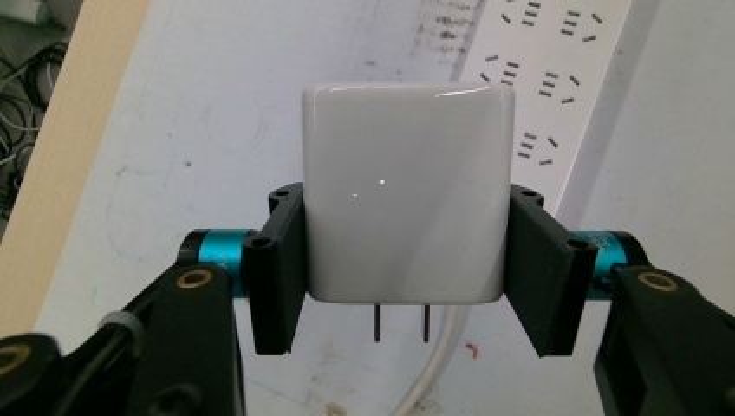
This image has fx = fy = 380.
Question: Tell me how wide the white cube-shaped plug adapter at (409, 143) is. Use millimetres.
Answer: Roughly 48 mm.

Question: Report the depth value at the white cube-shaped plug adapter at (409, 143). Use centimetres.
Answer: Roughly 8.4 cm.

